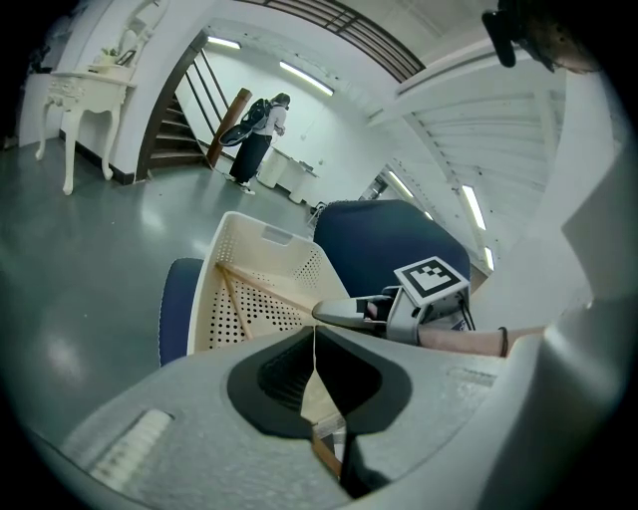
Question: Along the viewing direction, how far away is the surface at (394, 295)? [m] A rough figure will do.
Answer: 0.16 m

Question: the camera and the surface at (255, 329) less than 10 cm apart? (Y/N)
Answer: N

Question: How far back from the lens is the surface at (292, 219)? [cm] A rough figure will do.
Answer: 231 cm

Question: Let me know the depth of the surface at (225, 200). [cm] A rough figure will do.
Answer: 150 cm

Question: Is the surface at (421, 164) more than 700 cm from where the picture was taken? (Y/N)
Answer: N

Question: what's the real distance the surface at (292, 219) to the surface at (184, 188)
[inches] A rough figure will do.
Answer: 59 in

